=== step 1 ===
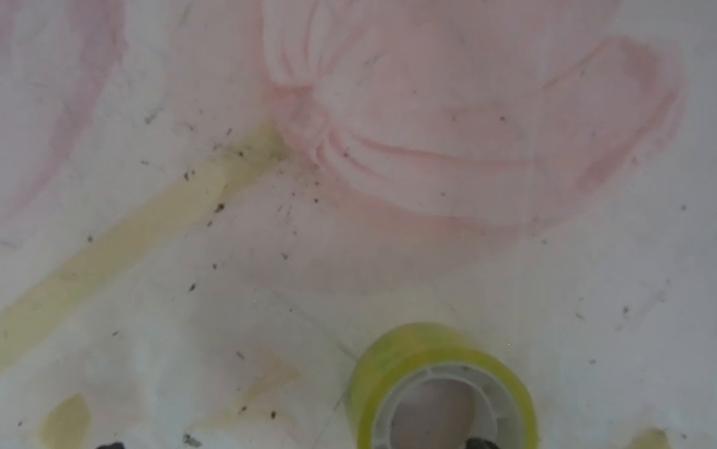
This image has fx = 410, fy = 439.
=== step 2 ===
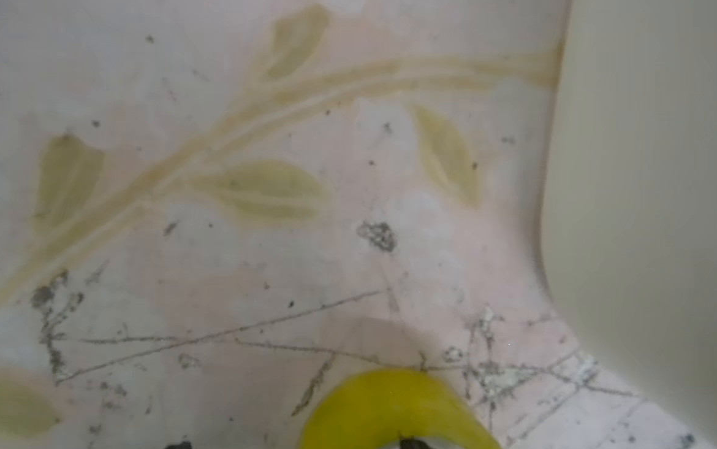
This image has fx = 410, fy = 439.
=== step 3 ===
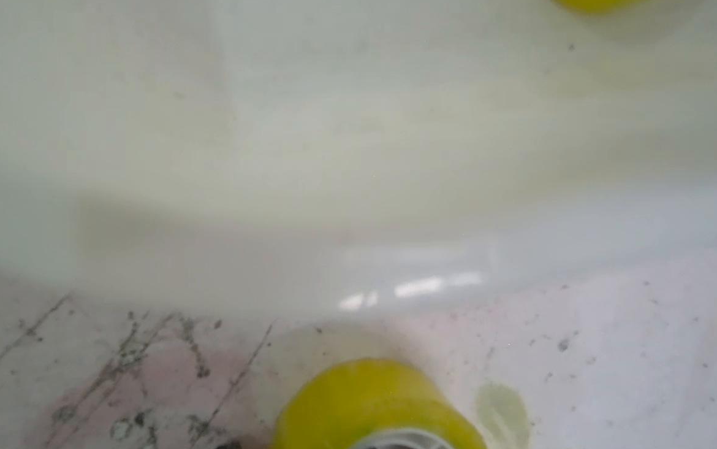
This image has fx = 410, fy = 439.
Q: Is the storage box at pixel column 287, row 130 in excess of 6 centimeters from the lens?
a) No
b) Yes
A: b
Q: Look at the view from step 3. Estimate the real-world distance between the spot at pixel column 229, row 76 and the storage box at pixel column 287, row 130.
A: 1.5 centimeters
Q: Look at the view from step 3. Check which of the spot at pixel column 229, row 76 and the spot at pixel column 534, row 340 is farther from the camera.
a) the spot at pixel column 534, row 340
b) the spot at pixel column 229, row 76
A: a
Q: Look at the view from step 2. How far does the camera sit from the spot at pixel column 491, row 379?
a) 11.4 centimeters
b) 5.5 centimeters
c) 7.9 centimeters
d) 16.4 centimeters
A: a
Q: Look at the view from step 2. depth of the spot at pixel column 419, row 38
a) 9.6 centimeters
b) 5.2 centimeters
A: a
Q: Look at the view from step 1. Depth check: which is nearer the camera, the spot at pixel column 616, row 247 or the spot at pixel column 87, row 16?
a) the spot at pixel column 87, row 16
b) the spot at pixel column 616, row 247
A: a
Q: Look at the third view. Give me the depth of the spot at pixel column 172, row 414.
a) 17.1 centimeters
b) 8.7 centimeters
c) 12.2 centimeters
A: b
